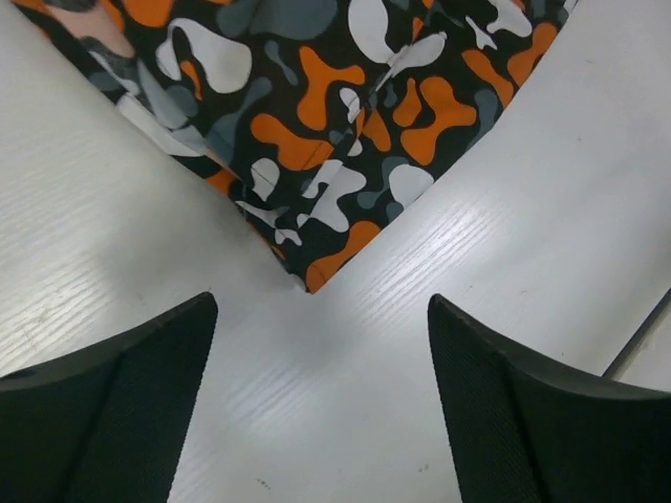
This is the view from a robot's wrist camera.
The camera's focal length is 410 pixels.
closer to camera (the point at <511, 71> vs the point at <545, 170>) - the point at <511, 71>
the point at <369, 189> camera depth - 24.9 cm
sensor-to-point at <450, 140> distance - 27.4 cm
the point at <462, 138> depth estimate - 27.7 cm
